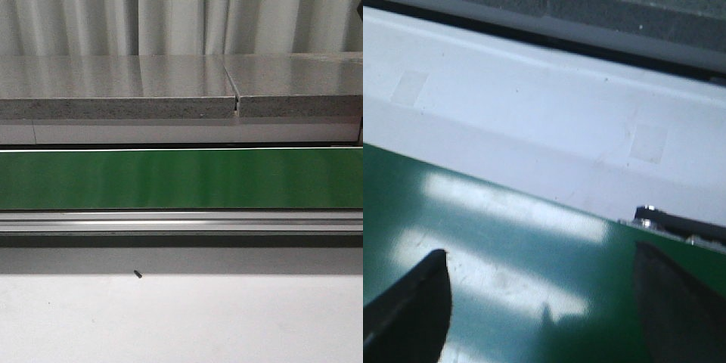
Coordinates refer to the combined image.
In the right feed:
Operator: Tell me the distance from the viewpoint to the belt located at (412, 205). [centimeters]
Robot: 29.8 cm.
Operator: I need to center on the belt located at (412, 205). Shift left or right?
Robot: Left.
